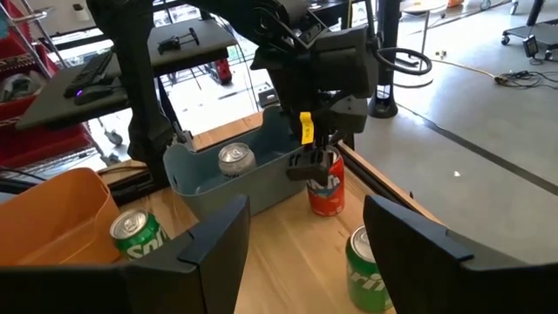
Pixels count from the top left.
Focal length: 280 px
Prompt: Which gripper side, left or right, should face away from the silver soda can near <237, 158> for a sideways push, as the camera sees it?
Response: right

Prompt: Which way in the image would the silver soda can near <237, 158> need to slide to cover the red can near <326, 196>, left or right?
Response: right

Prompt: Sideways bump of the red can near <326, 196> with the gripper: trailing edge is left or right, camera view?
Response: left

